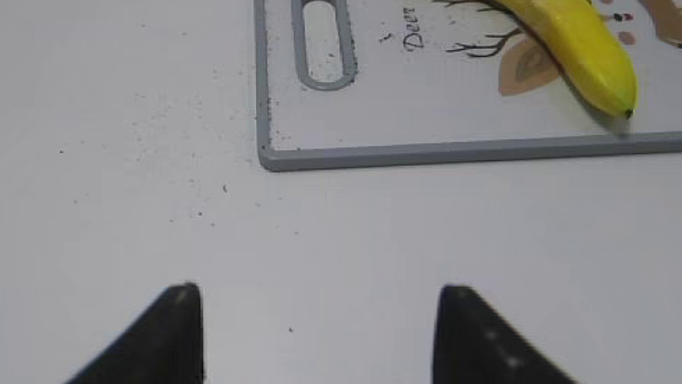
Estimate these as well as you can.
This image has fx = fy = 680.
how much do we shift the wrist sideways to center the fingers on the cutting board located at (454, 134)
Answer in millimetres.
=> Right: 88 millimeters.
what's the forward distance to the cutting board located at (454, 134) from the fingertips along the gripper's pointing direction
Answer in millimetres.
=> 300 millimeters.
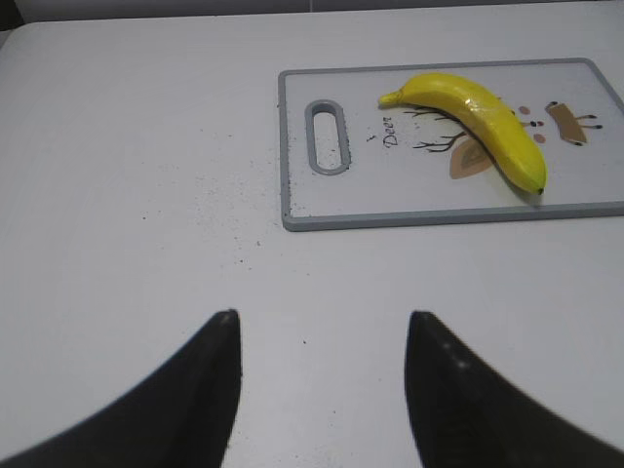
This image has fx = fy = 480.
how much do we shift the wrist sideways to center the fingers on the board located at (293, 146)
Answer in millimetres.
=> Left: 25 millimeters.
what's the forward distance to the board located at (293, 146) from the fingertips along the gripper's pointing direction
Answer in millimetres.
=> 371 millimeters.
